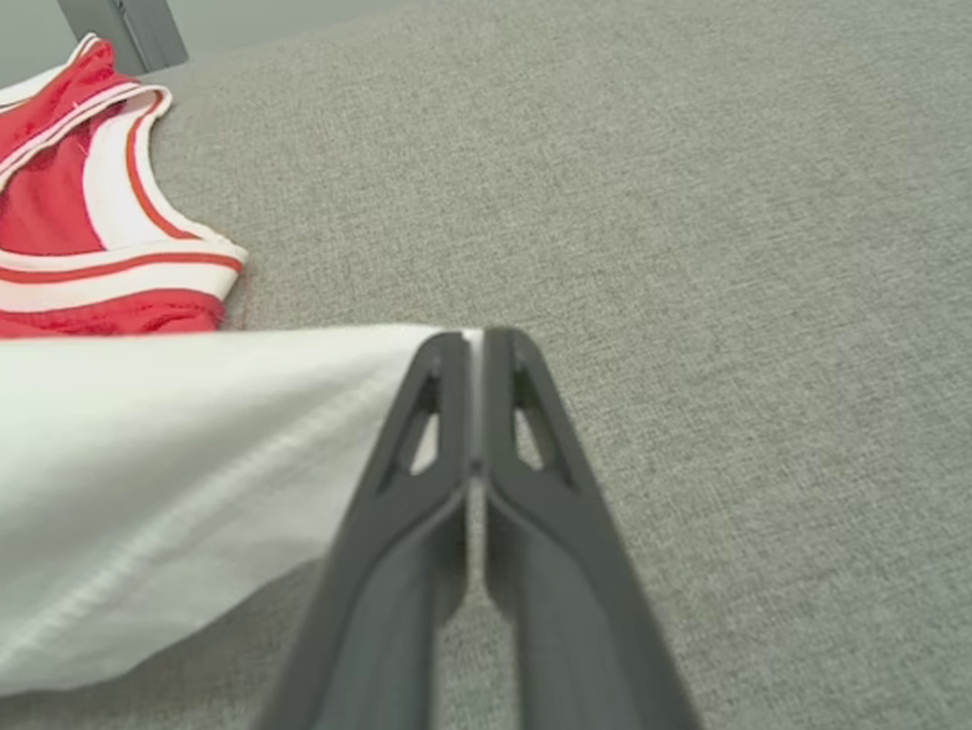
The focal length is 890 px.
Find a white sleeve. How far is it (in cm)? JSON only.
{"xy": [15, 501], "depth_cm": 12.4}
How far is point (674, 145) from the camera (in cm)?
25.9
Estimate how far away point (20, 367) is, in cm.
13.1
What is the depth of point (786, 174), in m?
0.24
